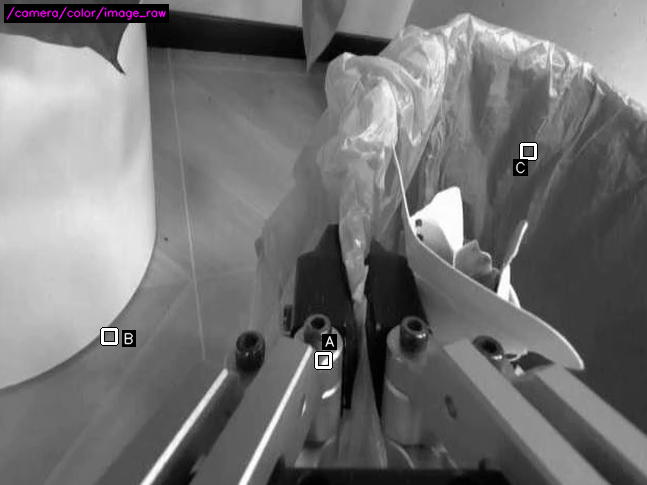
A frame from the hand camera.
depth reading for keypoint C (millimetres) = 189
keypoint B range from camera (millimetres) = 427
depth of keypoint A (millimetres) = 87
